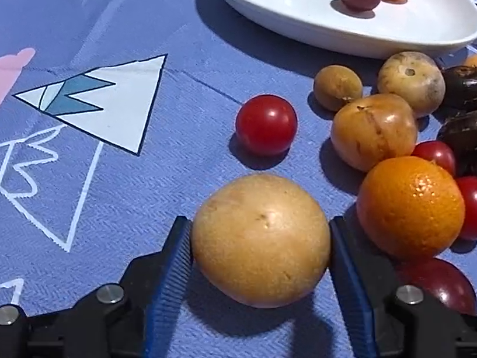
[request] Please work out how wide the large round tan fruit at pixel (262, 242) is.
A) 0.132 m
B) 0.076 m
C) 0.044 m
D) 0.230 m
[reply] C
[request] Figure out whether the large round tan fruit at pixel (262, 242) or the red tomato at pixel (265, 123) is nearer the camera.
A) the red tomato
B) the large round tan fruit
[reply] B
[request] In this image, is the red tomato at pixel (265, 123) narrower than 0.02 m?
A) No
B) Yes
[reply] A
